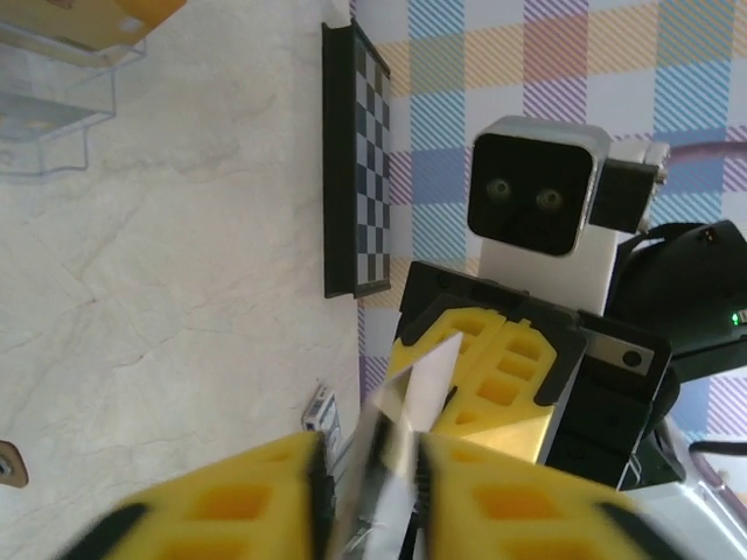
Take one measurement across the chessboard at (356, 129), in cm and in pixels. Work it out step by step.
Physical size ≈ 35.6 cm
Edges: (356, 22), (356, 298)
Size in the image = 298 - 22 = 276 px
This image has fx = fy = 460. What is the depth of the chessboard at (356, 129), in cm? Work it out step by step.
Distance = focal length · physical size / size in the image = 460 · 35.6 / 276 = 59.3 cm
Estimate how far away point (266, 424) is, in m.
0.464
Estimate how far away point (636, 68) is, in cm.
64.4
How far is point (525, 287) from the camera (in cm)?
18.2
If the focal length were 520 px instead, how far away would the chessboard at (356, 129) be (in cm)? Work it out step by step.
Distance = focal length · physical size / size in the image = 520 · 35.6 / 276 = 67.1 cm
